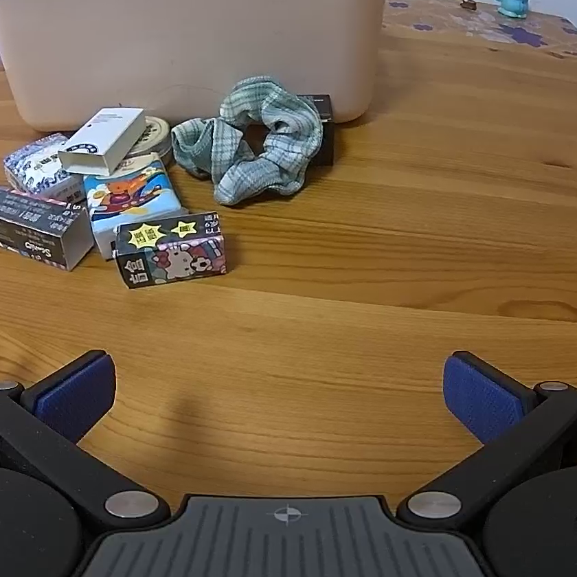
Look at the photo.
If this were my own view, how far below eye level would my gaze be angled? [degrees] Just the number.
46
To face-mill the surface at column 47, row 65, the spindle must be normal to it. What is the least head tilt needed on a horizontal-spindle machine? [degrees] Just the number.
5
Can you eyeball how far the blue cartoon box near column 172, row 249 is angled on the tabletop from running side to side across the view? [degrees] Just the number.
12
